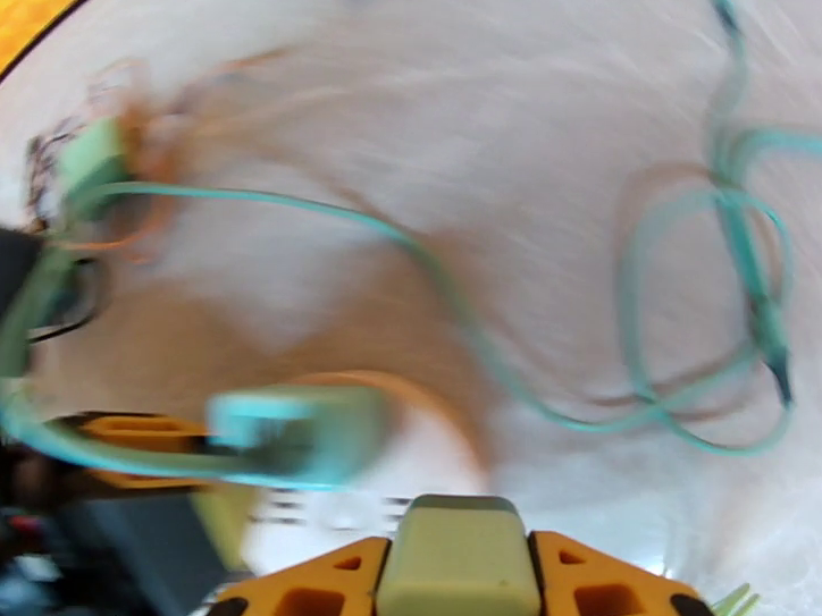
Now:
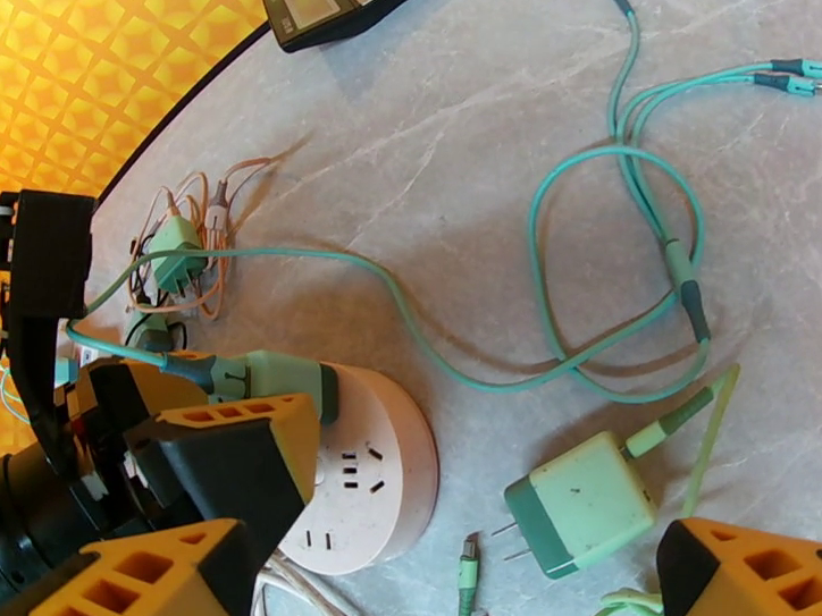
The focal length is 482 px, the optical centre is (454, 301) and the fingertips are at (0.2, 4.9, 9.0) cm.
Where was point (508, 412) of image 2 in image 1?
[582, 446]
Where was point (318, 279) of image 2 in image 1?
[318, 242]
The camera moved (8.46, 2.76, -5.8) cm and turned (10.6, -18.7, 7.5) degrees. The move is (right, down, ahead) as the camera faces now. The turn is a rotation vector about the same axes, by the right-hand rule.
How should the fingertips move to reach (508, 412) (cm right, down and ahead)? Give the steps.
Match in image 1: (582, 446)
Lens distortion: small
With the camera's turn undone = (582, 446) rotated by (-10.6, 18.7, -7.5) degrees = (826, 552)
Disparity in x = 826 − 508 = 318 px
Pixels from centre = 826 − 454 = 372 px
Depth = (focal length × move right − pixels from centre × move ahead) / disparity = (482 × 8.46 − 372 × (-5.8)) / 318 = (4077.72 − (-2157.6)) / 318 = 6235.32 / 318 = 19.6 cm
Right of the camera = (x − centre x) × depth / focal length = (508 − 454) × 19.6 / 482 = 2.2 cm
Down from the camera = (y − centre y) × depth / focal length = (412 − 301) × 19.6 / 482 = 4.5 cm
Offset = (right, down, depth) − fingertips = (2.2, 4.5, 19.6) − (0.2, 4.9, 9.0) = (2.0, -0.4, 10.6) cm
If I closed now, would that point be between the fingertips? no
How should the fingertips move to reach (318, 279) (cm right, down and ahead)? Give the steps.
Match in image 1: (318, 242)
Lens distortion: small
With the camera's turn undone = (318, 242) rotated by (-10.6, 18.7, -7.5) degrees = (478, 340)
Disparity in x = 478 − 318 = 160 px
Pixels from centre = 478 − 454 = 24 px
Depth = (focal length × move right − pixels from centre × move ahead) / disparity = (482 × 8.46 − 24 × (-5.8)) / 160 = (4077.72 − (-139.2)) / 160 = 4216.92 / 160 = 26.4 cm
Right of the camera ≈ -7.7 cm
Down from the camera ≈ -1.2 cm
Offset = (right, down, depth) − fingertips = (-7.7, -1.2, 26.4) − (0.2, 4.9, 9.0) = (-7.9, -6.1, 17.4) cm
If I closed now, would that point be between the fingertips? no
